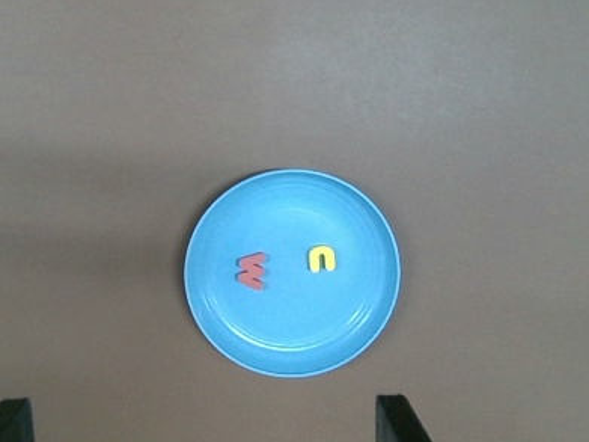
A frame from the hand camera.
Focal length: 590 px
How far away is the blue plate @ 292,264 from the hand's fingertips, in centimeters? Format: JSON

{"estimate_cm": 39.1}

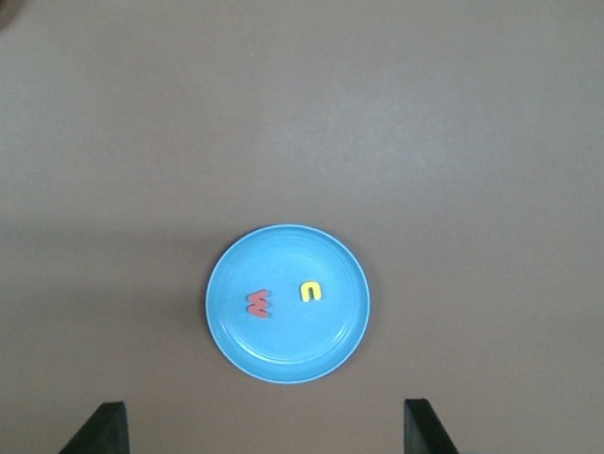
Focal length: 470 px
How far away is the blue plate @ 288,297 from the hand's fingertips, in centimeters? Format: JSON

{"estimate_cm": 42.0}

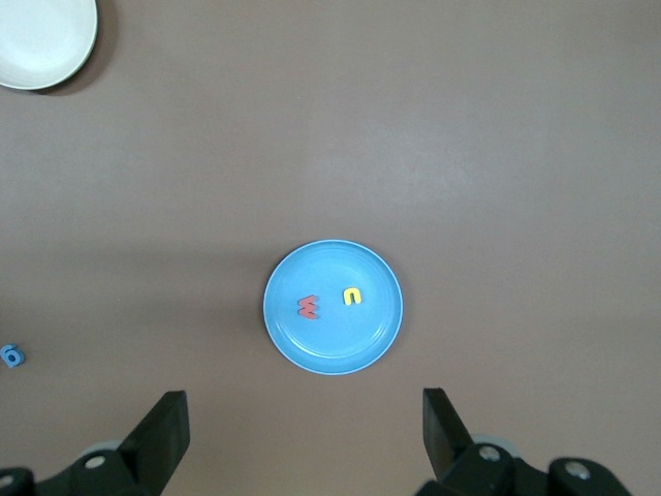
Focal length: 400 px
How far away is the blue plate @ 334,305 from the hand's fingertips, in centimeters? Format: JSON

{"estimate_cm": 42.2}

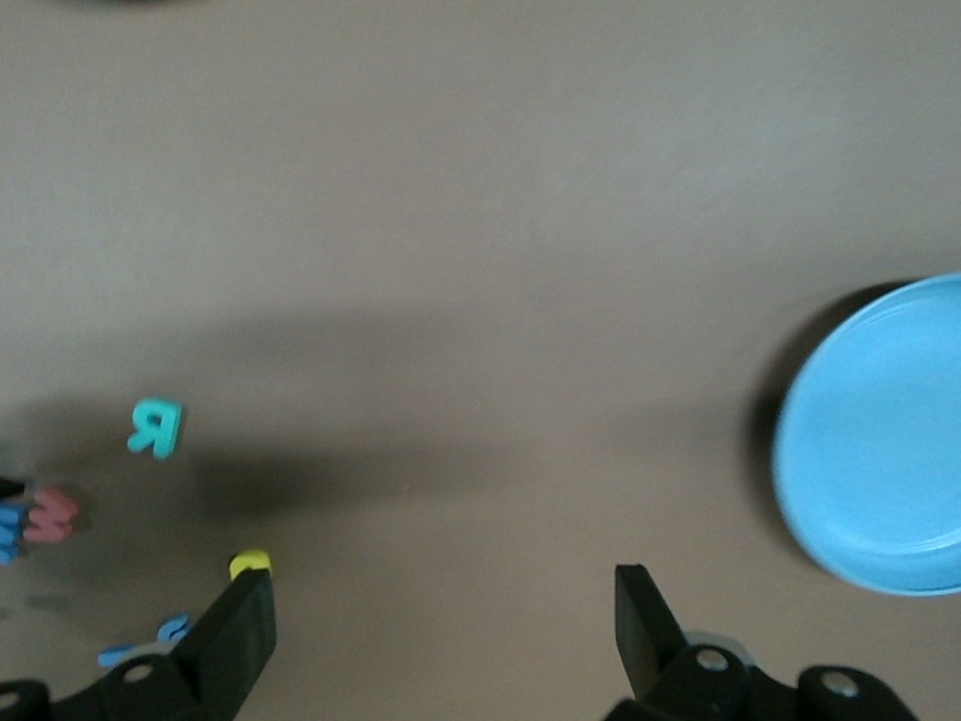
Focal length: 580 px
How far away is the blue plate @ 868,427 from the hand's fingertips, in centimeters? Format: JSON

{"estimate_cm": 31.0}

